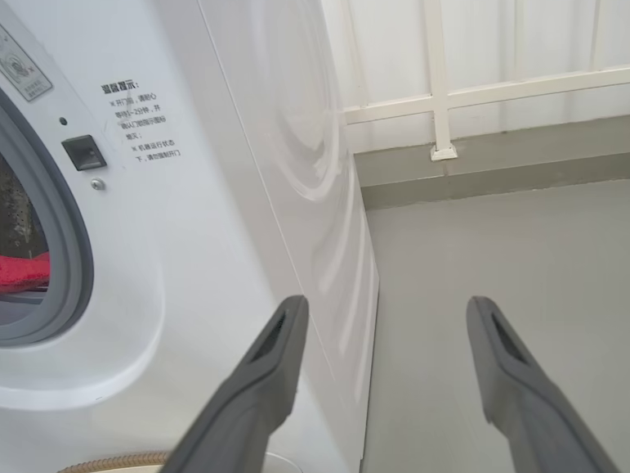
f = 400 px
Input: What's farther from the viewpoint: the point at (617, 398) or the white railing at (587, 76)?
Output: the white railing at (587, 76)
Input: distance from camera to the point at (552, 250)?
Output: approximately 0.727 m
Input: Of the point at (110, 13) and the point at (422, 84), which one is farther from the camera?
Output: the point at (422, 84)
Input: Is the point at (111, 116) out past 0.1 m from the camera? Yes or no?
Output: yes
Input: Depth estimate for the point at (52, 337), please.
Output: approximately 0.423 m
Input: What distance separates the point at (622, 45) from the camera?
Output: approximately 0.864 m
